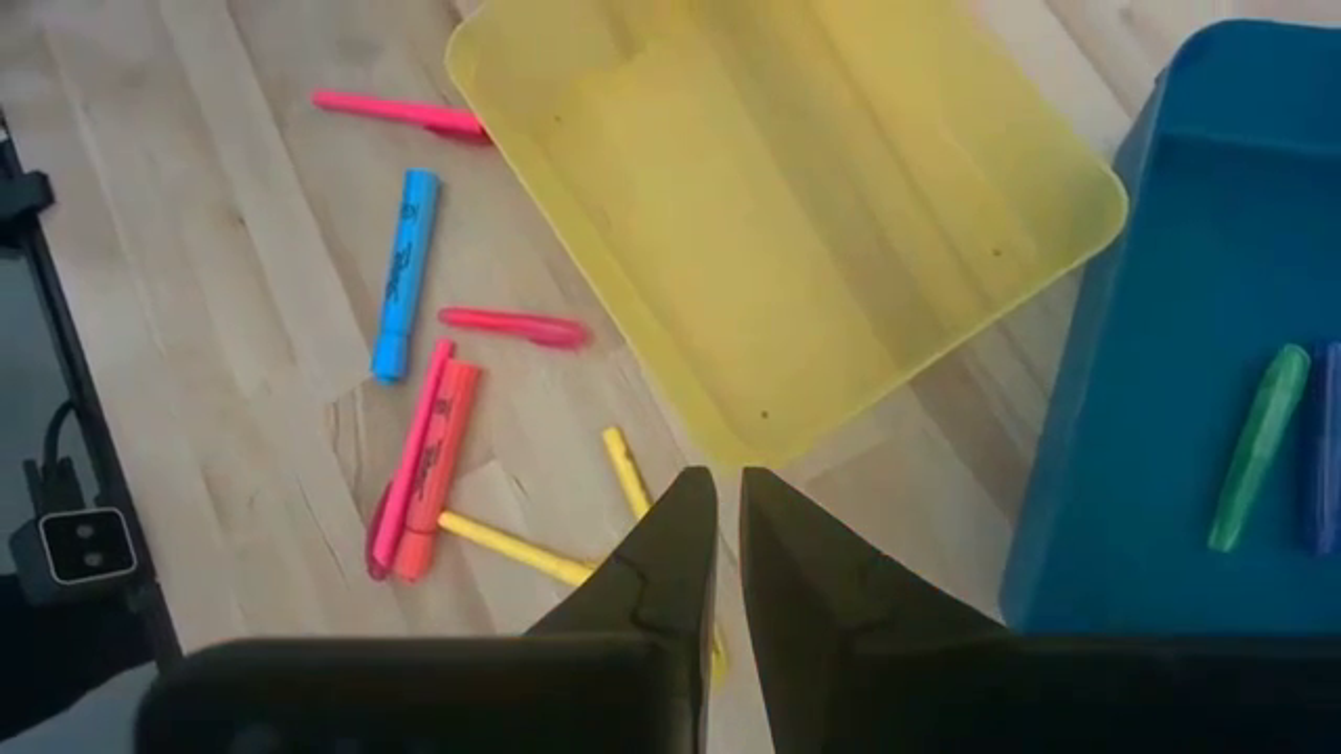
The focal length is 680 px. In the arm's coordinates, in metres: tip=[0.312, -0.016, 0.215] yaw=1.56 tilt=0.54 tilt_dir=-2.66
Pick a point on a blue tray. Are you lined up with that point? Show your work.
Blue tray: at (1212, 285)
Going straight down, the gripper lands at: (814, 469)
Gap right in the picture ≈ 0.172 m
Gap up in the picture ≈ 0.080 m
Picture right, in the arm's axes = (cos(yaw), sin(yaw)) = (cos(1.56), sin(1.56)) = (0.011, 1.000)
Picture up, in the arm's axes = (-sin(yaw), cos(yaw)) = (-1.000, 0.011)
Move = gap right × picture right + gap up × picture up = 0.172 × (0.011, 1.000) + 0.080 × (-1.000, 0.011) = (-0.078, 0.173) m
Target = tip + move = (0.312, -0.016) + (-0.078, 0.173) = (0.234, 0.157) m
Length of the move = √((-0.078)² + 0.173²) = 0.190 m
Lined up (within 0.02 m)? 0.190 ≥ 0.02, so no
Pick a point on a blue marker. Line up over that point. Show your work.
Blue marker: at (422, 181)
Going straight down, the gripper lands at: (814, 469)
Gap right in the picture ≈ -0.208 m
Gap up in the picture ≈ 0.158 m
Picture right, in the arm's axes = (cos(yaw), sin(yaw)) = (cos(1.56), sin(1.56)) = (0.011, 1.000)
Picture up, in the arm's axes = (-sin(yaw), cos(yaw)) = (-1.000, 0.011)
Move = gap right × picture right + gap up × picture up = -0.208 × (0.011, 1.000) + 0.158 × (-1.000, 0.011) = (-0.160, -0.206) m
Target = tip + move = (0.312, -0.016) + (-0.160, -0.206) = (0.152, -0.222) m
Length of the move = √((-0.160)² + (-0.206)²) = 0.261 m
Lined up to begin with (within 0.02 m)? 0.261 ≥ 0.02, so no
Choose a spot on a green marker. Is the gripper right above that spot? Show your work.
Green marker: at (1283, 386)
Going straight down, the gripper lands at: (814, 469)
Gap right in the picture ≈ 0.189 m
Gap up in the picture ≈ 0.034 m
Picture right, in the arm's axes = (cos(yaw), sin(yaw)) = (cos(1.56), sin(1.56)) = (0.011, 1.000)
Picture up, in the arm's axes = (-sin(yaw), cos(yaw)) = (-1.000, 0.011)
Move = gap right × picture right + gap up × picture up = 0.189 × (0.011, 1.000) + 0.034 × (-1.000, 0.011) = (-0.032, 0.189) m
Target = tip + move = (0.312, -0.016) + (-0.032, 0.189) = (0.280, 0.173) m
Length of the move = √((-0.032)² + 0.189²) = 0.192 m
Lined up (within 0.02 m)? 0.192 ≥ 0.02, so no
